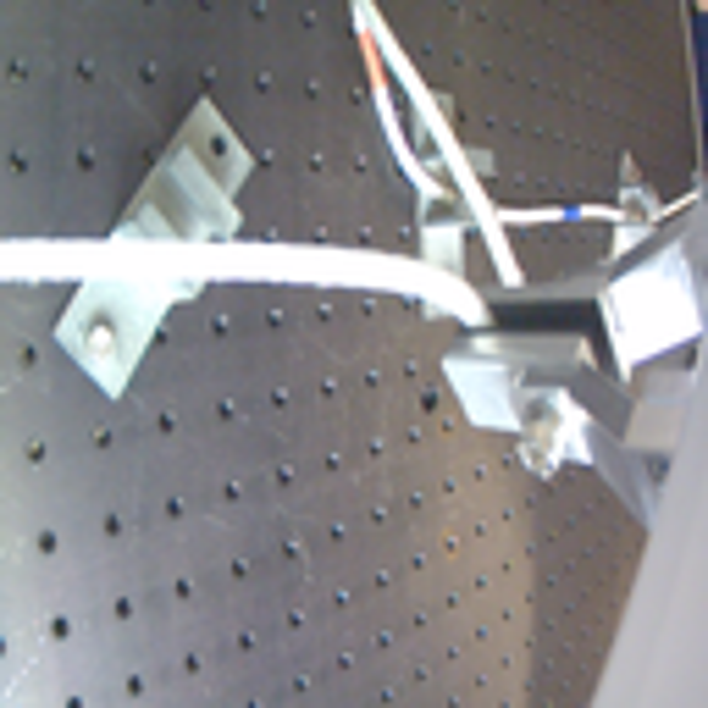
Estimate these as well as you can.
The point at (152,600) vs the fixture at (163,224): how much deeper into the scene is the first?
about 2.7cm

Does the point at (47,666) lie farther from the camera than the point at (483,500)?
no

Give me the depth of the point at (52,649).
about 18.0cm

which is nearer, the point at (246,412) or the point at (467,113)
the point at (246,412)

Estimate, in the real 3D scene, the distance from the point at (483,500) to the fixture at (163,224).
about 21.8cm

What's the distance from my viewpoint to the point at (301,102)?
about 24.1cm

